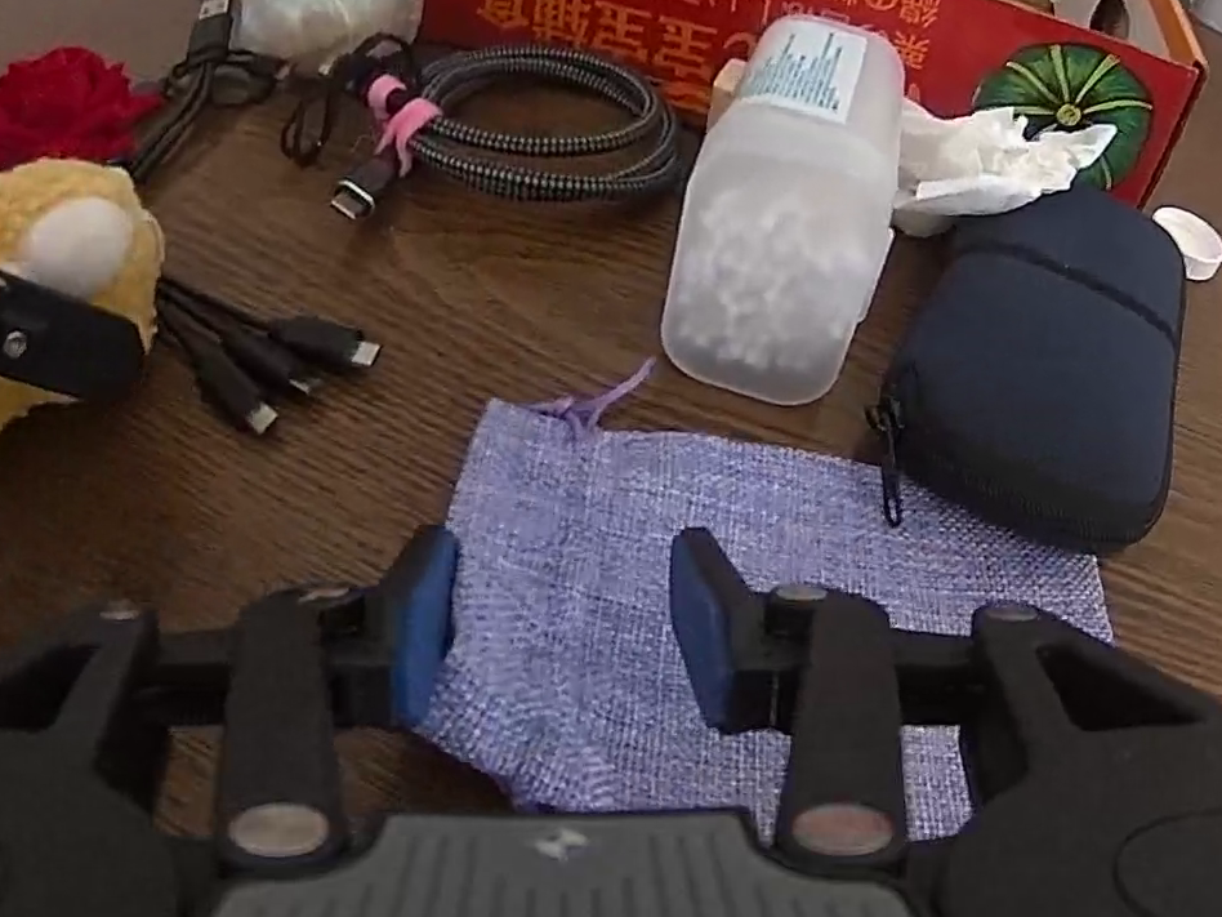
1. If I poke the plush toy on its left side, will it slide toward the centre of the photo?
Yes.
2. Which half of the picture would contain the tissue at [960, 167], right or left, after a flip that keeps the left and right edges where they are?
Right.
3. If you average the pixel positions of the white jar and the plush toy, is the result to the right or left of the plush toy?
Right.
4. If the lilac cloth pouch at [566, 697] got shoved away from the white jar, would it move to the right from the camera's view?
No.
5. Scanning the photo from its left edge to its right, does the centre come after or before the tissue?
Before.
